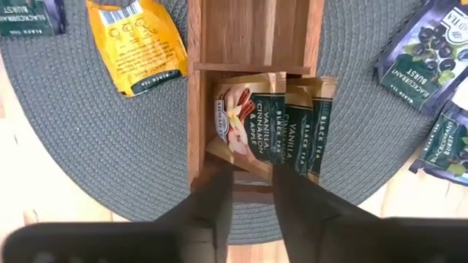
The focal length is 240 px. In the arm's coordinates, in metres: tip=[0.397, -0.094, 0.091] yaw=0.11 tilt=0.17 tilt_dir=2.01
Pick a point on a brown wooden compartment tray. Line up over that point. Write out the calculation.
Brown wooden compartment tray: at (252, 36)
Spot straight below the gripper: (252, 148)
Gap right in the picture: about -0.001 m
Gap up in the picture: about 0.077 m
Picture right, in the arm's axes = (cos(yaw), sin(yaw)) = (cos(0.11), sin(0.11)) = (0.994, 0.110)
Picture up, in the arm's axes = (-sin(yaw), cos(yaw)) = (-0.110, 0.994)
Move = gap right * picture right + gap up * picture up = -0.001 * (0.994, 0.110) + 0.077 * (-0.110, 0.994) = (-0.009, 0.076) m
New position = tip + move = (0.397, -0.094) + (-0.009, 0.076) = (0.388, -0.018) m
Distance to move = sqrt((-0.009)^2 + 0.076^2) = 0.077 m
Lined up already (within 0.02 m)? 0.077 >= 0.02, so no
